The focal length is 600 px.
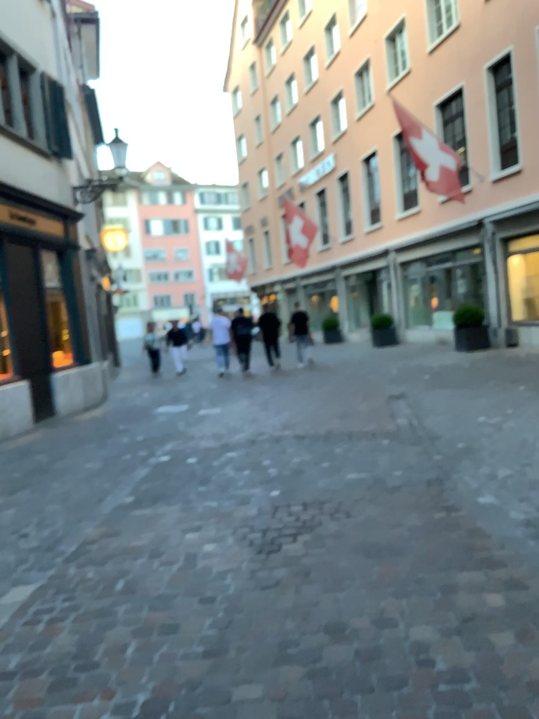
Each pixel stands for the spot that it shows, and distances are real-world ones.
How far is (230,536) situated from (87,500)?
5.37ft

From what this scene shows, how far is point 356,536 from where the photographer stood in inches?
136

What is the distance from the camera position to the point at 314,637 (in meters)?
2.39

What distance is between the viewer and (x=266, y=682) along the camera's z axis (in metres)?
2.13

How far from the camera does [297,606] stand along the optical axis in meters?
2.65

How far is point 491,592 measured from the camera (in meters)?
2.66

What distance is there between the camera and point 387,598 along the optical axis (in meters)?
2.66

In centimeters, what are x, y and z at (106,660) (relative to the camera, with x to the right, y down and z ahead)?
(-64, 121, 238)

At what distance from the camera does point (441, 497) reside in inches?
157

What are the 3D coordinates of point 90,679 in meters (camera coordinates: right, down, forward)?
(-0.67, 1.23, 2.26)

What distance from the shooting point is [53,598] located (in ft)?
9.97

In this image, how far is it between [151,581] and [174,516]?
1000mm

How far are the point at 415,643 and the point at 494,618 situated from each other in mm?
387

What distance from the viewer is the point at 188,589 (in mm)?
2939

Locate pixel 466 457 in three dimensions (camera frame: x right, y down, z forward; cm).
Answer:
(154, 83, 471)
